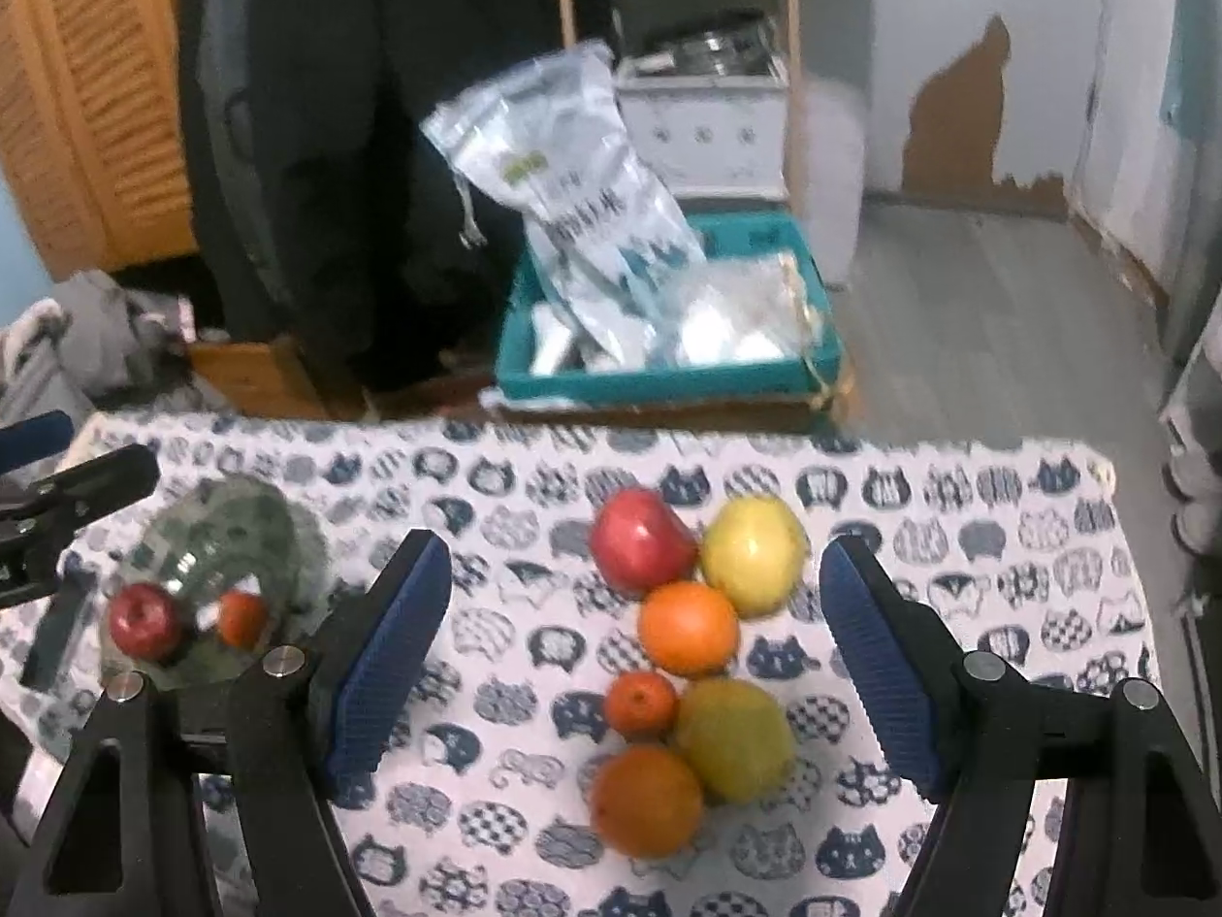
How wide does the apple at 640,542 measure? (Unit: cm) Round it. Approximately 6 centimetres.
